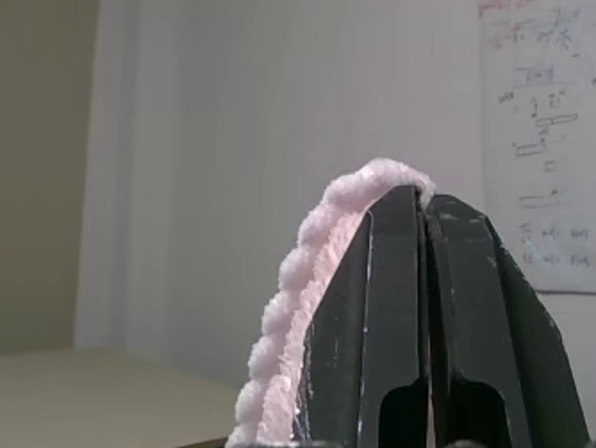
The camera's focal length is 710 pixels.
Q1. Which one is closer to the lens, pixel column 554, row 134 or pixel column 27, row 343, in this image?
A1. Pixel column 554, row 134.

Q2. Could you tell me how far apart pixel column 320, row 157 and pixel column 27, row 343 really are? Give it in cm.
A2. Approximately 120 centimetres.

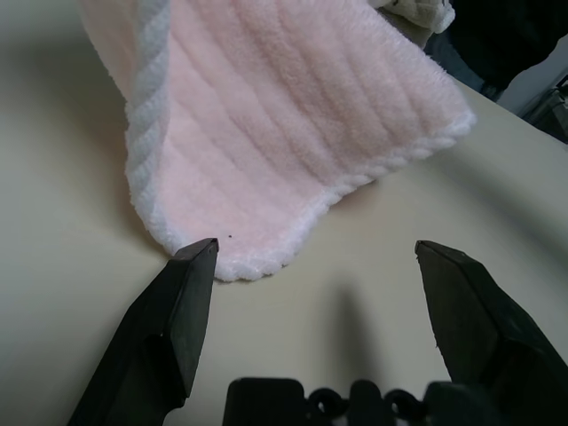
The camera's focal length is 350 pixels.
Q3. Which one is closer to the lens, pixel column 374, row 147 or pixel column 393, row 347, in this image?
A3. Pixel column 393, row 347.

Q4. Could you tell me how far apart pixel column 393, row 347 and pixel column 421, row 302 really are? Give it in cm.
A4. Approximately 4 centimetres.

